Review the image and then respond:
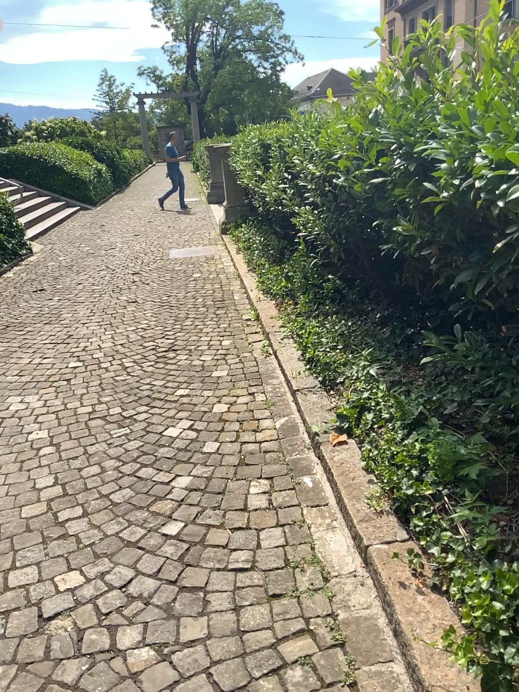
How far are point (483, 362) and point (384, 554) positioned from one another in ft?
2.48

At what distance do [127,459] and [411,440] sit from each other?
1.32 meters

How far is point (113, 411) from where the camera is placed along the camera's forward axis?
127 inches

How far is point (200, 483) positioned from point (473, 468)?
1131 mm

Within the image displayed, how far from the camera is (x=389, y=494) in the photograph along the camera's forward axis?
2129 millimetres

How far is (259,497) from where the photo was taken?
2.36 metres

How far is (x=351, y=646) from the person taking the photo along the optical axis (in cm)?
163

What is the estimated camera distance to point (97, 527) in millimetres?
2252

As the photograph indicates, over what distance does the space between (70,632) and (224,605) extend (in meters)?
0.48

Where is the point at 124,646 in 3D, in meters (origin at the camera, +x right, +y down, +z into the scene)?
(-0.40, 0.91, 1.70)

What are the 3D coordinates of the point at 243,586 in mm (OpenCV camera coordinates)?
(-50, 821, 1901)

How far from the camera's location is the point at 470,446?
208 centimetres

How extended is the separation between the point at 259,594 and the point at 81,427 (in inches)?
61.8

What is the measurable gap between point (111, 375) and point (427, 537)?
96.4 inches

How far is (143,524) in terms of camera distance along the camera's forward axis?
225 centimetres

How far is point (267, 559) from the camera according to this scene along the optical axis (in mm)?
2016

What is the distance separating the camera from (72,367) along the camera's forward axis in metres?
3.89

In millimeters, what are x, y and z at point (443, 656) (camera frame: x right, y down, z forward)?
(481, 828, 1495)
